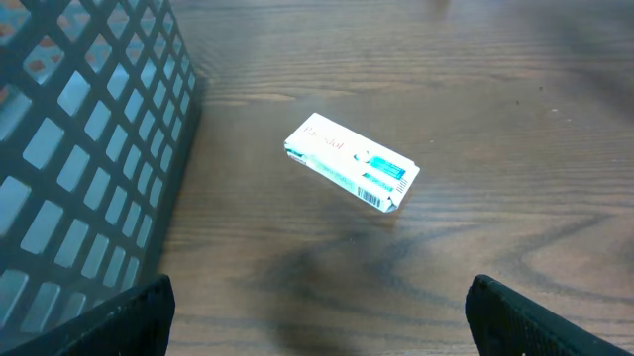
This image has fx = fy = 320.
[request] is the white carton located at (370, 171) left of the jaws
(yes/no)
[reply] No
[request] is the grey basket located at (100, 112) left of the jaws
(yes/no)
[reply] Yes
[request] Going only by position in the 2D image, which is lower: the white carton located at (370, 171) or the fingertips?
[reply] The fingertips
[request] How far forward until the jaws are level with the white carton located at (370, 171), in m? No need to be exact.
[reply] 0.20 m
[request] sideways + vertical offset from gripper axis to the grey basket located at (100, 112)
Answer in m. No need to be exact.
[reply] 0.14 m to the left and 0.02 m up
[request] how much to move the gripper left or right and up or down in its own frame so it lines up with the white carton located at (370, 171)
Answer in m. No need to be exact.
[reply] 0.05 m to the right and 0.05 m down
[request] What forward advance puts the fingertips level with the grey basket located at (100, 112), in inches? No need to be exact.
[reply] 5 in
